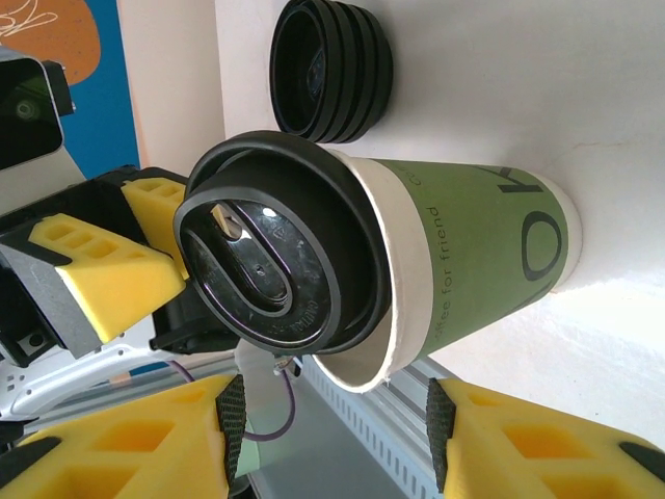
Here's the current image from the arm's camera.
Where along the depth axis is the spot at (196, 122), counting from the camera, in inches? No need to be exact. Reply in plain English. The camera sees the spot at (196, 122) at a depth of 28 inches.
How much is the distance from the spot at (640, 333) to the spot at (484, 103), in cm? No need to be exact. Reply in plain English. The segment joining the spot at (640, 333) and the spot at (484, 103) has a length of 13 centimetres.
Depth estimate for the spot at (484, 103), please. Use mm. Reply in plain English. The distance from the camera to the spot at (484, 103) is 208 millimetres.
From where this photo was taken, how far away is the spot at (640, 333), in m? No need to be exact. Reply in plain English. The z-distance from the camera to the spot at (640, 333) is 0.16 metres.
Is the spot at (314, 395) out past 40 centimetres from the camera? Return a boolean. True
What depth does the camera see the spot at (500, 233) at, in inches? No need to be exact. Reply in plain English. Measured from the camera, the spot at (500, 233) is 6 inches away.
